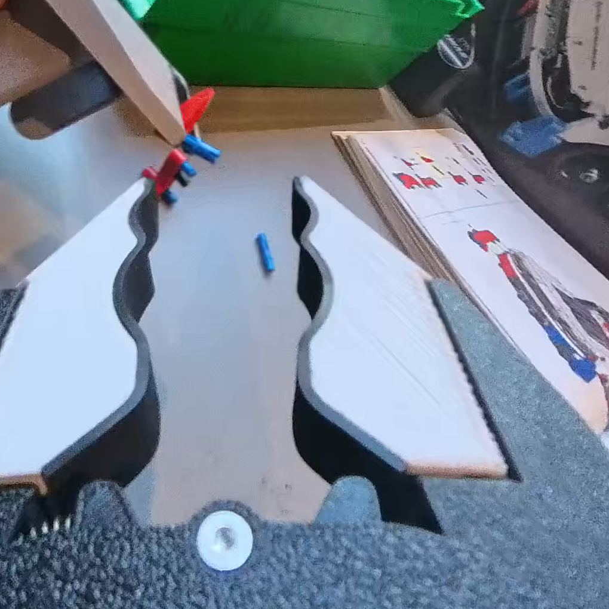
Along the viewing direction, how far away is the spot at (170,230)?
a. 391 mm
b. 242 mm
c. 93 mm
d. 150 mm
Answer: b.
How far into the scene is the spot at (475,85), counting from the camera?
a. 293 mm
b. 813 mm
c. 488 mm
d. 176 mm
Answer: c.
Find which of the blue pin seen at (264,253) and the spot at (534,94) lies farther from the camera.
a. the spot at (534,94)
b. the blue pin seen at (264,253)
Answer: a.
What's the z-distance of the spot at (418,252) from the camera?
a. 349 mm
b. 495 mm
Answer: a.
What's the depth to the spot at (310,280)?
a. 158 mm
b. 107 mm
Answer: b.
